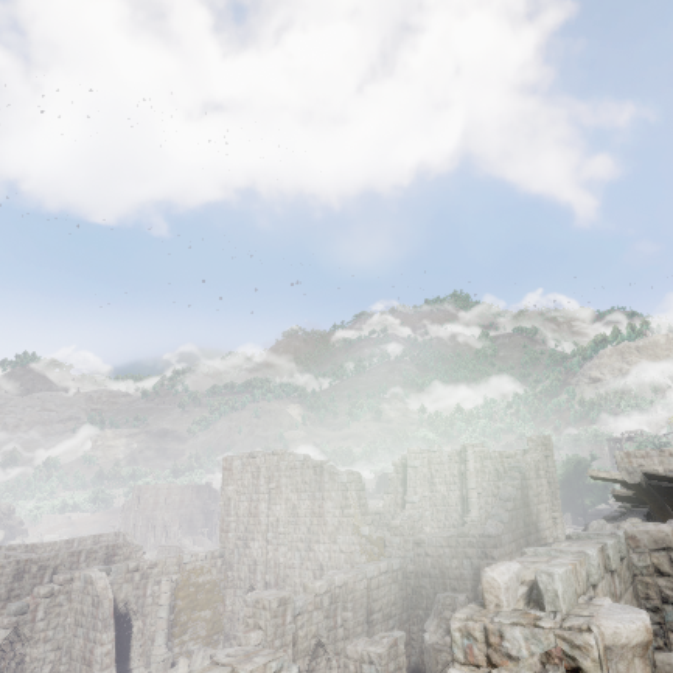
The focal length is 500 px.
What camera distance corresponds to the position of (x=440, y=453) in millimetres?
37228

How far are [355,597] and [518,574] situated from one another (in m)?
19.7

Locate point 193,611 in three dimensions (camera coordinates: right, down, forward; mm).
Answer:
(-8472, 16847, 33075)

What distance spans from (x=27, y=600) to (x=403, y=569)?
18612 millimetres

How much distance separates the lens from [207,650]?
2735cm

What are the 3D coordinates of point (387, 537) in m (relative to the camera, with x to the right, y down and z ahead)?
(3.01, 10.93, 28.01)

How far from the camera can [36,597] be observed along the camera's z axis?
27.3 meters

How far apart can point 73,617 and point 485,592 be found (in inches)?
1162

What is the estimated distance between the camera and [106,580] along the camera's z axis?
91.5 ft

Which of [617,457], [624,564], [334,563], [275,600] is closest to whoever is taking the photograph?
[624,564]

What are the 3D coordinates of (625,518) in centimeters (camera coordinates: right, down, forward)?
(661, 414, 1111)

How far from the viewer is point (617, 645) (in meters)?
4.26

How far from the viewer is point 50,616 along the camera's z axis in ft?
89.6

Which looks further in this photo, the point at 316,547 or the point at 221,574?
the point at 221,574

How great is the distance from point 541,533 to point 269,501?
56.3ft

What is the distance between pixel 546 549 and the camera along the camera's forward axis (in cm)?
610

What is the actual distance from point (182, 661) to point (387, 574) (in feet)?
36.4

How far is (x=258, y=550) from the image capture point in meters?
34.3

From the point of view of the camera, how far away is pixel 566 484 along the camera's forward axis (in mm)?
68494

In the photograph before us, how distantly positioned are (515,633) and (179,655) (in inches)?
1320

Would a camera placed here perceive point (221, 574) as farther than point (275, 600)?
Yes

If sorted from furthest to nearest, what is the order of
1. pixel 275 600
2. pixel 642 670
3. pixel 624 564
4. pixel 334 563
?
pixel 334 563 → pixel 275 600 → pixel 624 564 → pixel 642 670
